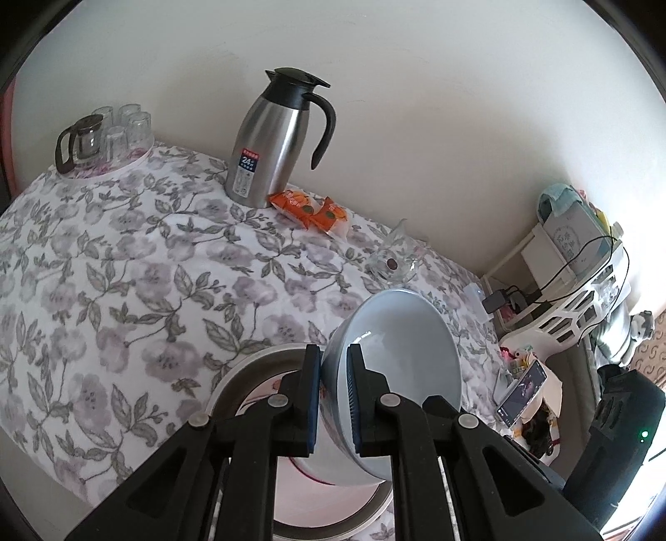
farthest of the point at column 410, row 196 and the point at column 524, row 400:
the point at column 410, row 196
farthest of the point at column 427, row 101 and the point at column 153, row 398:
the point at column 427, row 101
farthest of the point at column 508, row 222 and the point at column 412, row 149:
the point at column 508, row 222
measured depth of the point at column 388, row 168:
56 cm
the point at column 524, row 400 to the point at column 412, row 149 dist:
64 cm
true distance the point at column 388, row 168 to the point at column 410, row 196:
10 cm
